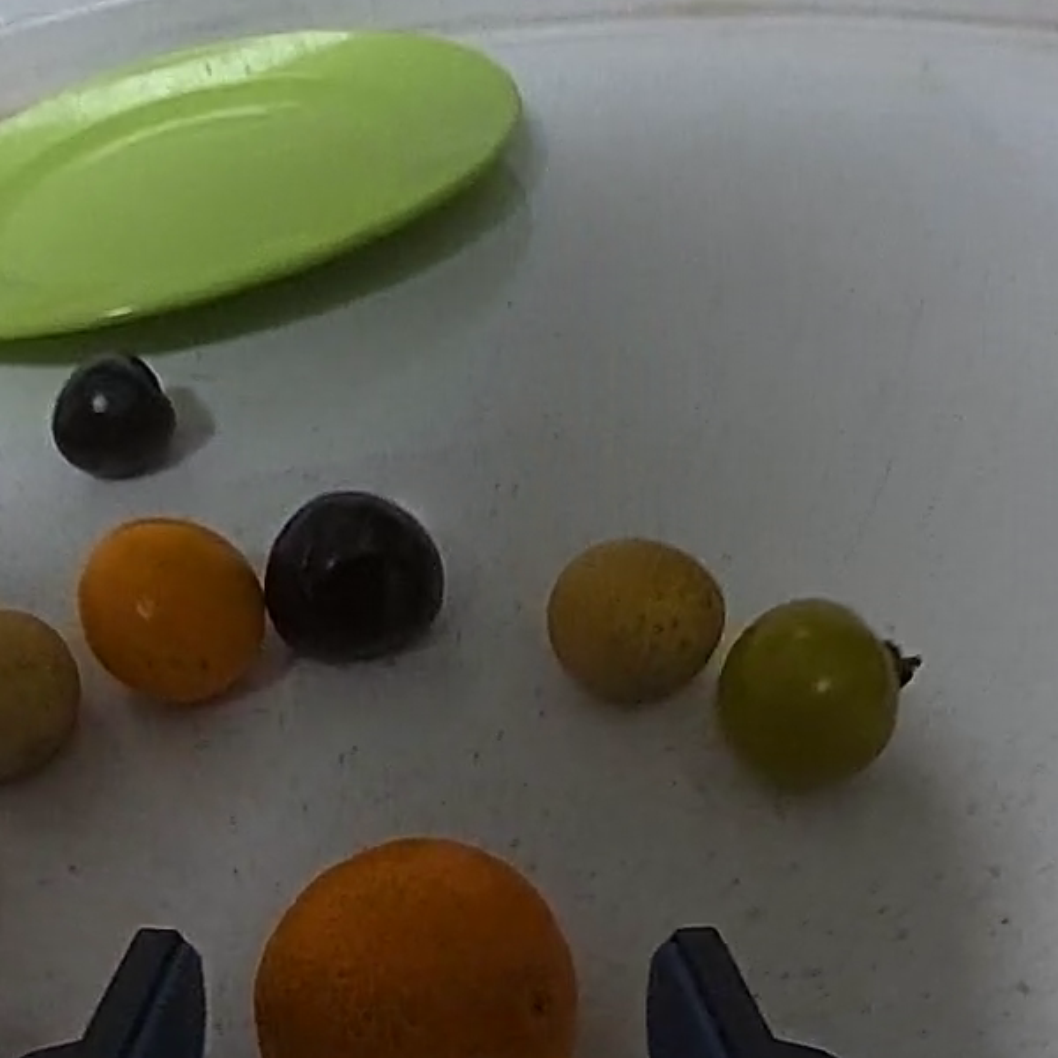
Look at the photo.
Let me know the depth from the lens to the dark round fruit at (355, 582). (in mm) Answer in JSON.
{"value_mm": 176}
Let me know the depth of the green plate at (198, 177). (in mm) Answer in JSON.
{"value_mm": 329}
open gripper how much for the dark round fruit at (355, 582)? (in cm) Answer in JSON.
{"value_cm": 3.0}
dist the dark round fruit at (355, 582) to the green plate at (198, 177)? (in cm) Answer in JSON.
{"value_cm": 22.1}
